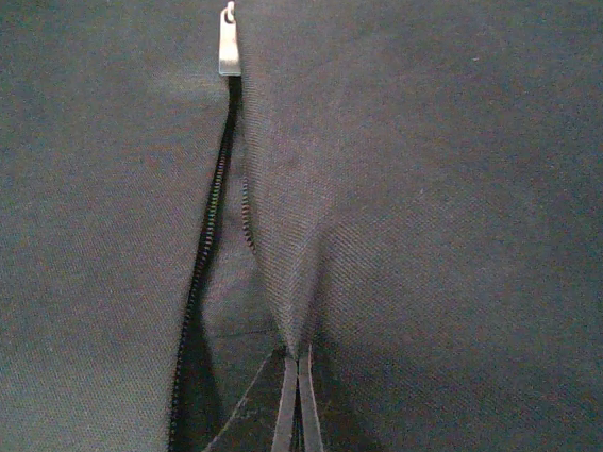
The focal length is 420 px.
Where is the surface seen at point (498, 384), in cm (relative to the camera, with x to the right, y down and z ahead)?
(5.3, 4.3, 11.3)

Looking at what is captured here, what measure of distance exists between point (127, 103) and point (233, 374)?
116 mm

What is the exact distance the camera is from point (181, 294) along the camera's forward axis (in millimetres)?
127

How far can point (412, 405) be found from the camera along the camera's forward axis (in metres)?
0.113

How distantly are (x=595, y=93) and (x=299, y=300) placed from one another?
5.36 inches

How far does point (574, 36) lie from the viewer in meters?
0.168

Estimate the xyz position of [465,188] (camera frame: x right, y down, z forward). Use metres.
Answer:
(0.054, -0.012, 0.137)

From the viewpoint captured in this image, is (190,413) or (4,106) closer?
(190,413)

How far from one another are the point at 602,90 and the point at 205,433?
0.181 metres

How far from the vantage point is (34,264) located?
13.4 cm

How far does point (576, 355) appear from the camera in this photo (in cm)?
11.6

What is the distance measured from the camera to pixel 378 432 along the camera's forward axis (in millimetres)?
112

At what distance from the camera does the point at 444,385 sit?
11.3cm

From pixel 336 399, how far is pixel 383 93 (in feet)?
0.396

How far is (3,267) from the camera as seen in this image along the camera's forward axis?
5.24 inches

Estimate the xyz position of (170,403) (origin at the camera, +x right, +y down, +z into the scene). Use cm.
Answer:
(-3.6, 4.8, 11.2)

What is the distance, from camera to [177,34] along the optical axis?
0.606 ft

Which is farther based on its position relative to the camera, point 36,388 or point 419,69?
point 419,69

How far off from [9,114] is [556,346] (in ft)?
0.691

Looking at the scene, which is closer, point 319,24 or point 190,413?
point 190,413
